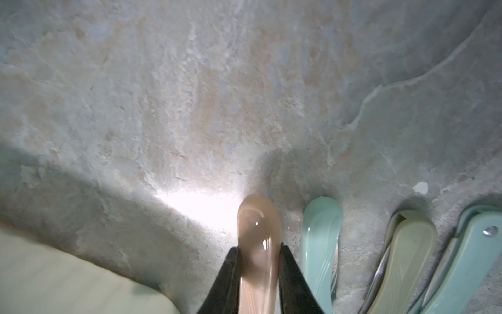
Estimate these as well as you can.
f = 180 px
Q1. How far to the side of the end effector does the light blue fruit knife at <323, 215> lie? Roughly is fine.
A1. Right by 4cm

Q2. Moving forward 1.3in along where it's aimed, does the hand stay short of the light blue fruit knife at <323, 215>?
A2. No

